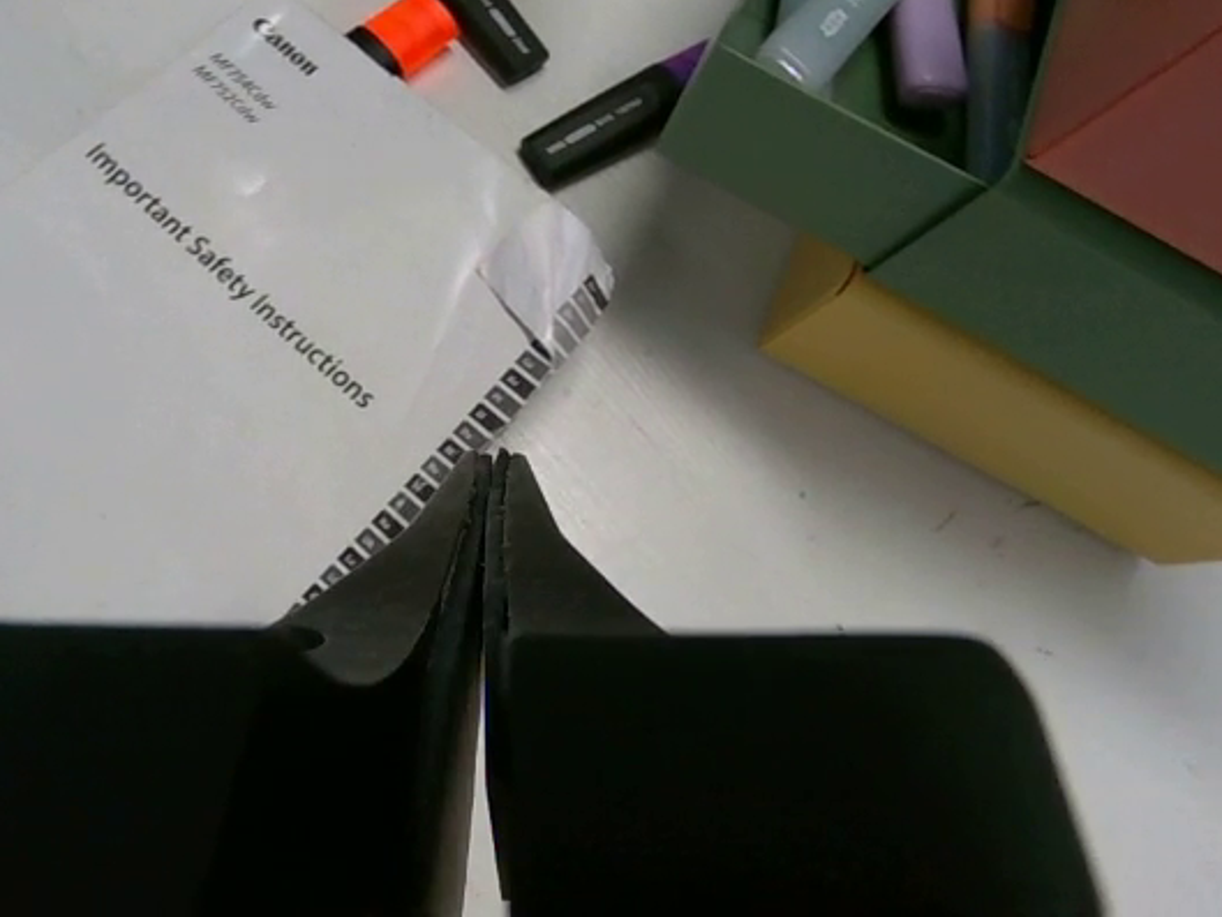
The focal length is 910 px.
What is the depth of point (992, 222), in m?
0.245
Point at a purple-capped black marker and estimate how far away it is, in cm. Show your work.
Position in the image: (620, 121)
Edges: (607, 91), (638, 148)
Span in pixels = sqrt((638 - 607)**2 + (148 - 91)**2) = 65 px
Physical span ~ 2.6 cm
Distance from the camera = focal length * physical span / span in pixels = 910 * 2.6 / 65 = 36.4 cm
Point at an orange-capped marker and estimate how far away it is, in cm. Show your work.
Position in the image: (410, 33)
Edges: (386, 10), (427, 60)
Span in pixels = sqrt((427 - 386)**2 + (60 - 10)**2) = 65 px
Physical span ~ 2.5 cm
Distance from the camera = focal length * physical span / span in pixels = 910 * 2.5 / 65 = 35.0 cm
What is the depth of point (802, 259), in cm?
36.1
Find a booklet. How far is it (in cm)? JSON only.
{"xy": [190, 373], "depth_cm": 29.8}
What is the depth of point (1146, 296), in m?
0.243
